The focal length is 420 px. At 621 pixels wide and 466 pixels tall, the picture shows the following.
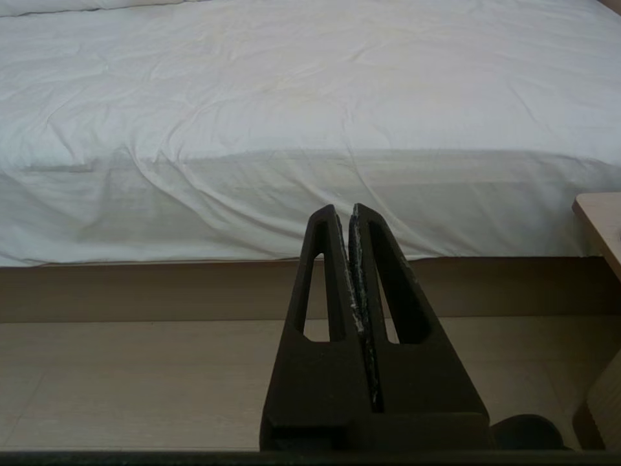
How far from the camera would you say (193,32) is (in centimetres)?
116.8

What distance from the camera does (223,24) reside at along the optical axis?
1.21 m

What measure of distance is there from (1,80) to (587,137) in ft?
3.98

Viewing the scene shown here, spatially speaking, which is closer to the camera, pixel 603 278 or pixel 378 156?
pixel 378 156

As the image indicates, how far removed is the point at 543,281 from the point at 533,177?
451mm

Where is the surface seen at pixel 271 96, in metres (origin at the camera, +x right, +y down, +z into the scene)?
(-0.077, -0.263, 0.809)

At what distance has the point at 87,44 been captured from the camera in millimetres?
1144

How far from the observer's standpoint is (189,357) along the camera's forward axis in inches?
41.15

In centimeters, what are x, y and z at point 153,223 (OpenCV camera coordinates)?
(-29.8, -1.8, 79.5)

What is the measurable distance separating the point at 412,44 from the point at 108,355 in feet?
3.50

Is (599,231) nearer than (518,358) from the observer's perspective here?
Yes

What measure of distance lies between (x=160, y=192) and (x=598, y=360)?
1065 mm

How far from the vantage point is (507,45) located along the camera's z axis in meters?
0.93

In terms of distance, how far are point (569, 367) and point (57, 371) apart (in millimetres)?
1248

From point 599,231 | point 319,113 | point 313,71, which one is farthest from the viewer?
point 313,71

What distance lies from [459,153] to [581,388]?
2.219 ft

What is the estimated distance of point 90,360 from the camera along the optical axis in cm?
105.6

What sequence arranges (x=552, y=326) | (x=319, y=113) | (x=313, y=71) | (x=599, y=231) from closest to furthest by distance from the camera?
1. (x=599, y=231)
2. (x=319, y=113)
3. (x=313, y=71)
4. (x=552, y=326)

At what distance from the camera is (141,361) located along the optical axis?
104.6 centimetres

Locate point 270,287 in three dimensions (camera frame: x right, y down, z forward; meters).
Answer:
(-0.100, 0.132, 1.032)

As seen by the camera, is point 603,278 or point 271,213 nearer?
point 271,213

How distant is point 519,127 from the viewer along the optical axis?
2.231 ft

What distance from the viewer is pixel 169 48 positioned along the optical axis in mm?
1072
